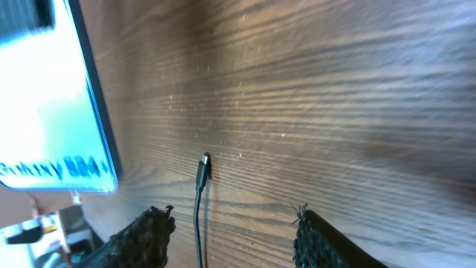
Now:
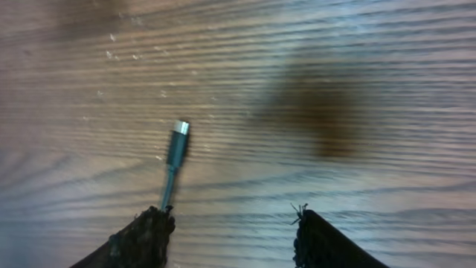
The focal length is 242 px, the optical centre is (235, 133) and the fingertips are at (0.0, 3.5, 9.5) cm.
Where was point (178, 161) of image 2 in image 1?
[202, 182]
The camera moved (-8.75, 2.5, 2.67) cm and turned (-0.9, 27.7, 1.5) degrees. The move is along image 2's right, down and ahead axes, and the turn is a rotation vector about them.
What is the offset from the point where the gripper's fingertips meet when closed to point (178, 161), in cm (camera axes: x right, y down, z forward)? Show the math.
In image 1: (202, 182)
Lens distortion: small
Corrected for the turn = (202, 182) rotated by (0.9, -27.7, -1.5) degrees = (65, 191)
Shift in x = 65 - 178 = -113 px
Pixels from centre = 65 - 235 = -170 px
Depth = (focal length × move right - pixels from centre × move ahead) / shift = (242 × (-8.75) - (-170) × 2.67) / (-113) = (-2117.5 - (-453.9)) / (-113) = -1663.6 / (-113) = 14.7 cm
Right of the camera = (x - centre x) × depth / focal length = (178 - 235) × 14.7 / 242 = -3.5 cm
Down from the camera = (y - centre y) × depth / focal length = (161 - 133) × 14.7 / 242 = 1.7 cm
Offset = (right, down, depth) - fingertips = (-3.5, 1.7, 14.7) - (0.0, 3.5, 9.5) = (-3.5, -1.8, 5.2) cm
Between the fingers? no
